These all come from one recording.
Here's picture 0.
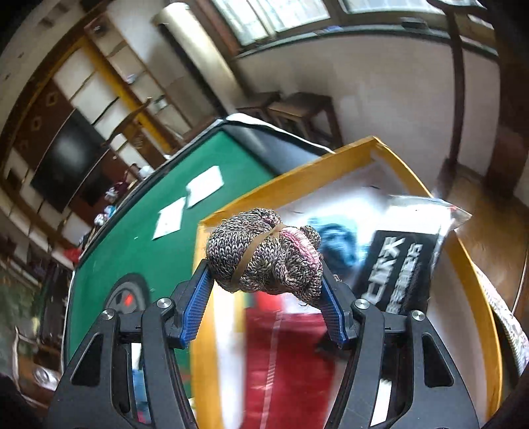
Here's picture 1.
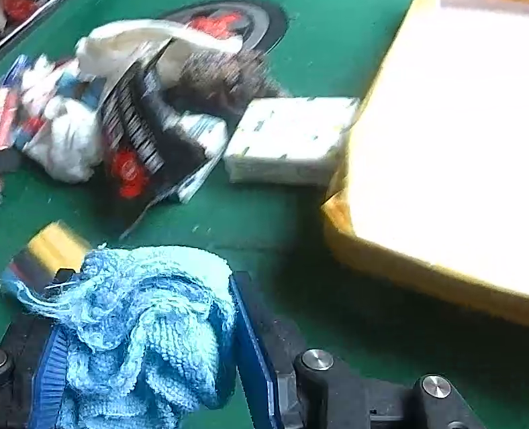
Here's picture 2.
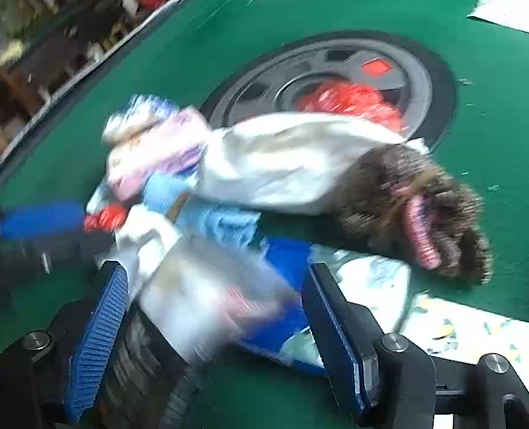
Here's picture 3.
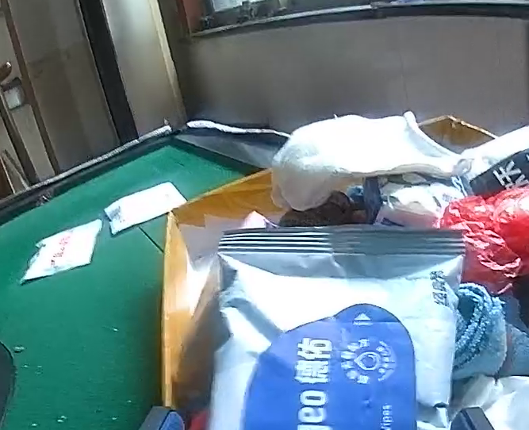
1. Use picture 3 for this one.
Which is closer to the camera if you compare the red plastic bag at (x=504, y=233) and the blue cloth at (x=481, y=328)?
The blue cloth, by the look of it.
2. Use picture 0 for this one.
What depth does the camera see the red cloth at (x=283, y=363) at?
Roughly 12.2cm from the viewpoint.
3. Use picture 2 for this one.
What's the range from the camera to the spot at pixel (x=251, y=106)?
The depth is 29.9cm.
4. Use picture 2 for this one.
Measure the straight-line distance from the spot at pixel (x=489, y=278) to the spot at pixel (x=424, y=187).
It's about 5.4cm.
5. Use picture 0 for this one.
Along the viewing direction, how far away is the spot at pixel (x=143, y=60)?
Depth: 133.4cm.
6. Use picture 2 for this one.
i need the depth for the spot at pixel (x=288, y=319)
15.6cm or so.
